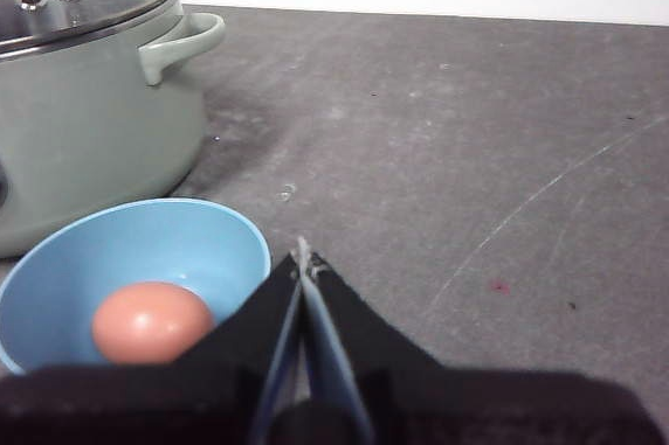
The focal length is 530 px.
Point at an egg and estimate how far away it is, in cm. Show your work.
Location: (147, 321)
Edge pixels: (92, 322), (212, 322)
Size in pixels = 212 - 92 = 120 px
Real size ~ 5.6 cm
Distance from the camera = focal length * real size / size in pixels = 530 * 5.6 / 120 = 24.7 cm
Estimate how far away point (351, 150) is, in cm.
43.8
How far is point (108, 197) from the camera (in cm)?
32.3
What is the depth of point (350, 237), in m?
0.34
